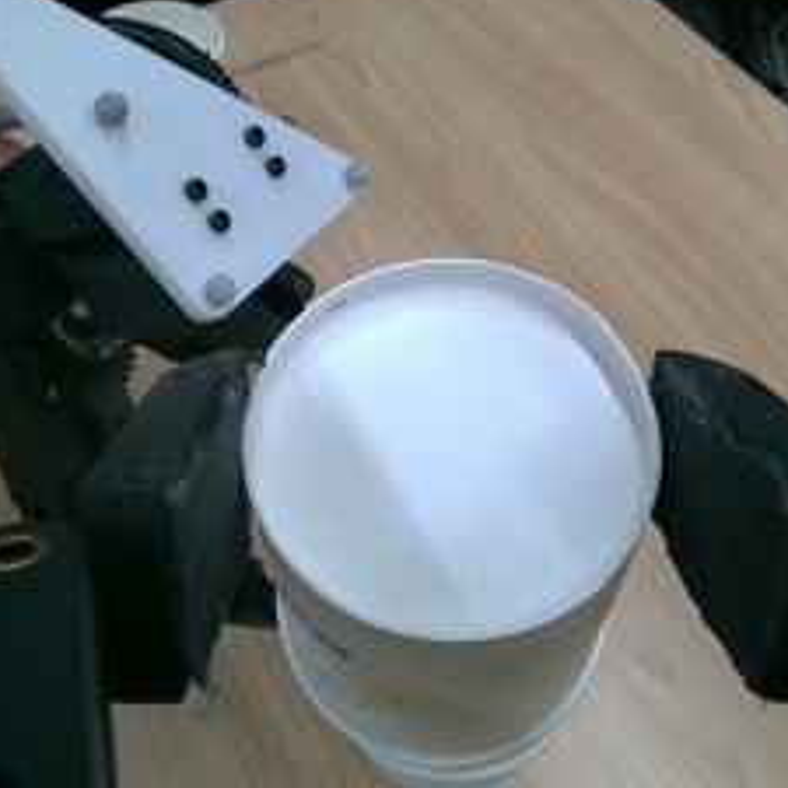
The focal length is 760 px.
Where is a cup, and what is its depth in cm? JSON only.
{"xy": [453, 443], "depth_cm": 9.3}
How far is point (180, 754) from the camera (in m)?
0.266
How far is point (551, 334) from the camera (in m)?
0.102
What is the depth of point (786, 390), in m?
0.331
